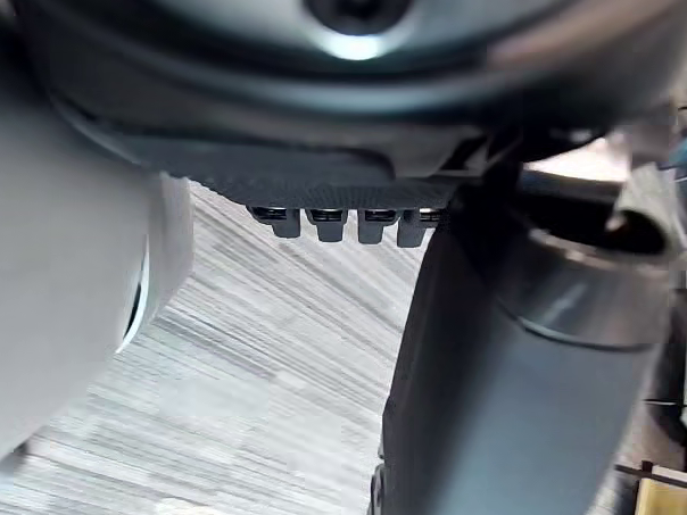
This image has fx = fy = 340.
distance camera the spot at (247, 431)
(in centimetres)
It's 56.8cm away.
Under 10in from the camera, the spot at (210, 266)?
No.
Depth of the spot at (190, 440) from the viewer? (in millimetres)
Roughly 524mm from the viewpoint.
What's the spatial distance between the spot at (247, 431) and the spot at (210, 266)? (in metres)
Best guess: 0.286m.
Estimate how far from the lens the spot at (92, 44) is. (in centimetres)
Looks like 4.4cm.
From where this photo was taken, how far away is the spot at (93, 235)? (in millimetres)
Roughly 103mm from the viewpoint.
